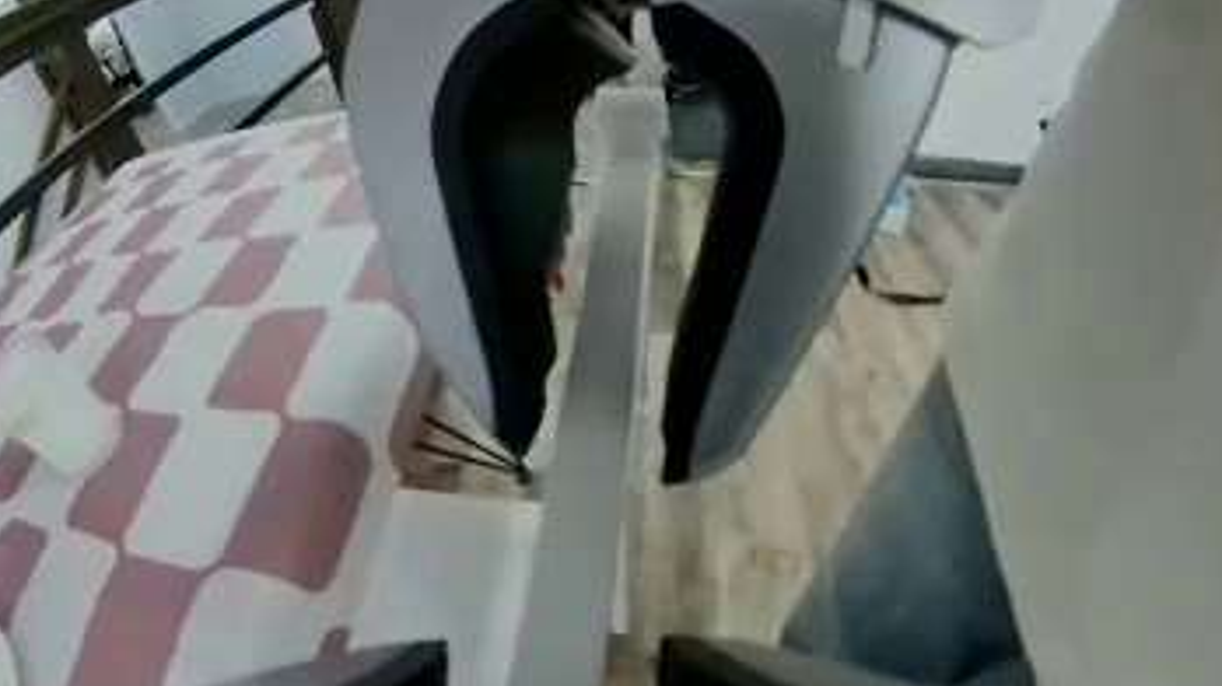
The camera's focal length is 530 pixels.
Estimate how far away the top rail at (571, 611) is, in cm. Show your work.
Actual size ≈ 1.6 cm
Edge pixels: (527, 604), (610, 618)
Size in the image = √((610 - 527)² + (618 - 604)²) = 84 px
Depth = focal length · actual size / size in the image = 530 · 1.6 / 84 = 10.1 cm
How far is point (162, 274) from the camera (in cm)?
38.7
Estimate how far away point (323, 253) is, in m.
0.36
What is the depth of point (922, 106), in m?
0.08
